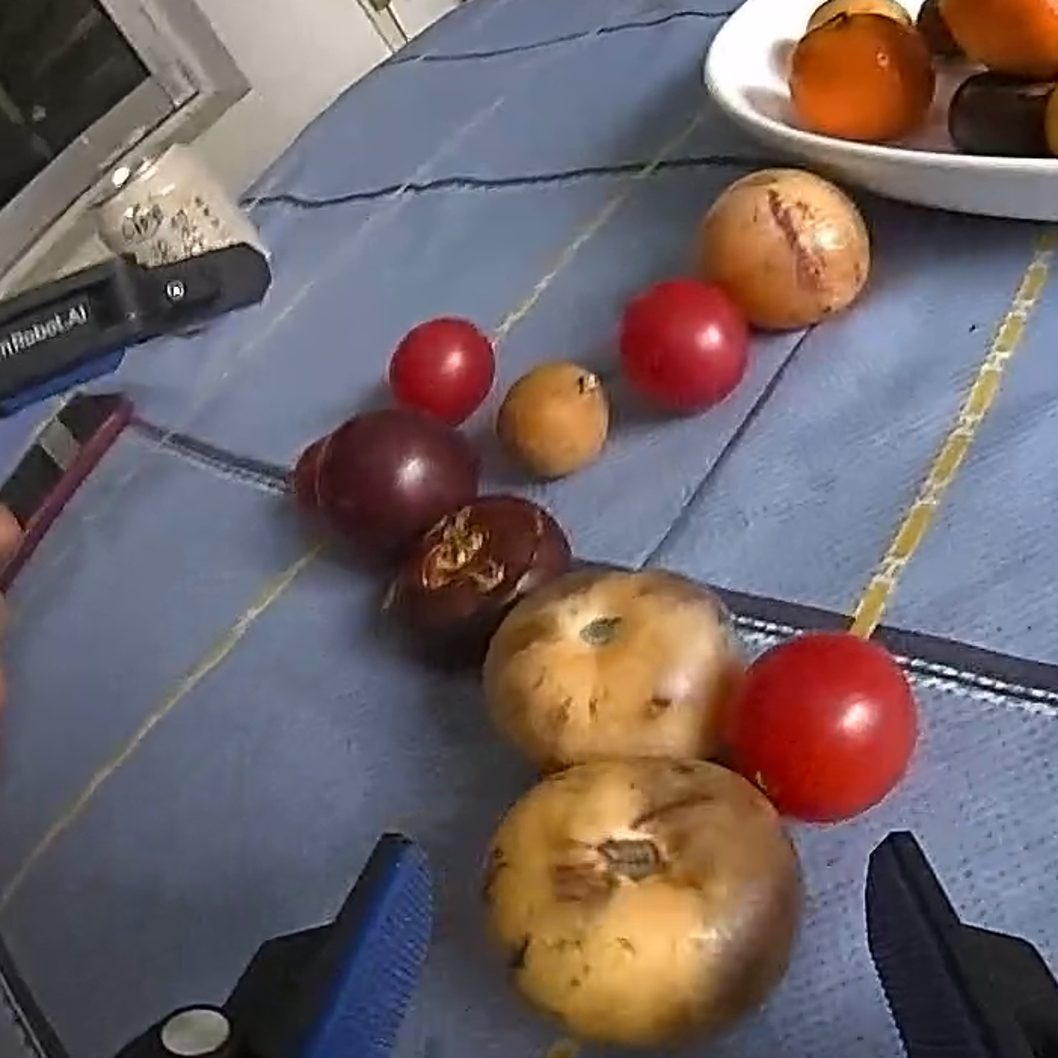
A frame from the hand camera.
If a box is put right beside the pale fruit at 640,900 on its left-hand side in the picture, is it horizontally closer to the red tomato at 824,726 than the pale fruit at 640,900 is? no
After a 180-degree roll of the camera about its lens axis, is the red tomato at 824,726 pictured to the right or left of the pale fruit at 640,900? left
